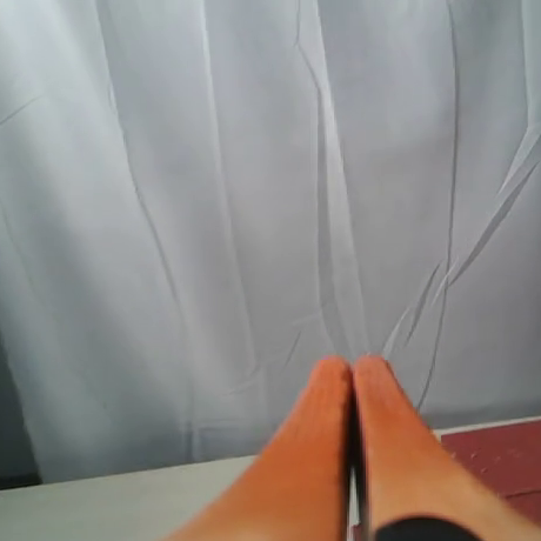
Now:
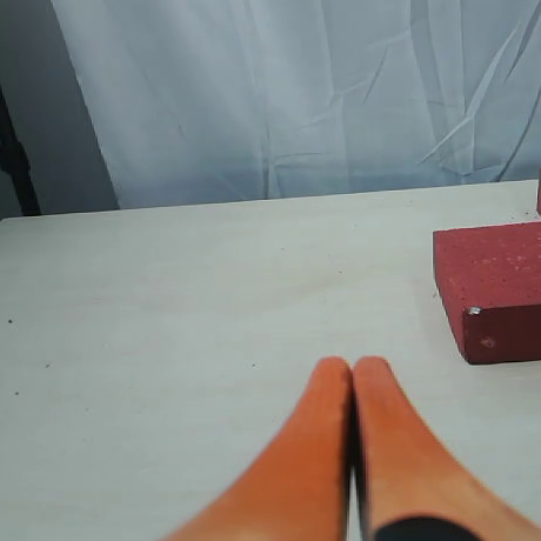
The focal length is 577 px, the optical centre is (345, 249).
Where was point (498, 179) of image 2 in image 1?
hidden
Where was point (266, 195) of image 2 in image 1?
[191, 460]
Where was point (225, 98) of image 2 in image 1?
[153, 374]
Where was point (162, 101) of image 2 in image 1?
[92, 380]
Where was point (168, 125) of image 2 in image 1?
[96, 401]
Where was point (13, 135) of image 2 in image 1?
out of view
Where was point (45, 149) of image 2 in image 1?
out of view
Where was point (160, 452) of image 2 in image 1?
out of view
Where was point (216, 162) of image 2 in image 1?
[142, 432]
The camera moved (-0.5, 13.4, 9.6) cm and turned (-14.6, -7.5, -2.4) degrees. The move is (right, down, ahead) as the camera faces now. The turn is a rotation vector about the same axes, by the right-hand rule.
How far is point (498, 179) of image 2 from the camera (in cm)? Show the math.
In image 1: hidden, so can't triangulate
Depth ≈ 72.6 cm
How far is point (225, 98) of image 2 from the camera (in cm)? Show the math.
In image 1: (153, 374)
Lens distortion: small
Without the rotation = (153, 374) rotated by (14.6, 7.5, 2.4) degrees = (235, 217)
Shift in y = 217 − 98 = 119 px
Pixels from centre = 217 − 249 = -32 px
Depth = (focal length × move down − pixels from centre × move ahead) / shift = (577 × 13.4 − (-32) × 9.6) / 119 = (7731.8 − (-307.2)) / 119 = 8039 / 119 = 67.6 cm
